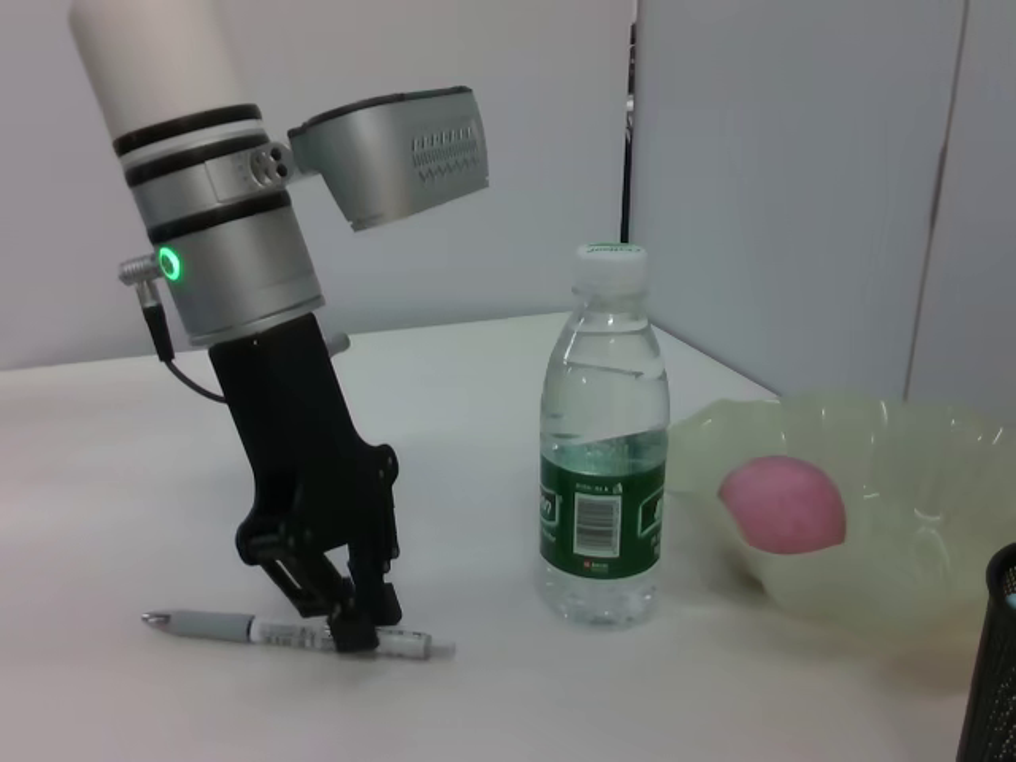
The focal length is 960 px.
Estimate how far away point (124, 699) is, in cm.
41.5
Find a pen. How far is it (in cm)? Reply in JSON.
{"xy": [294, 634], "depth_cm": 44.8}
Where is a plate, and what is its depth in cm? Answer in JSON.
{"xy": [905, 461], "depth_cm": 57.1}
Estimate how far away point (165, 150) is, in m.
0.343
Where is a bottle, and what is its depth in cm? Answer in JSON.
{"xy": [604, 478], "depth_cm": 43.2}
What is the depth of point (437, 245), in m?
0.917
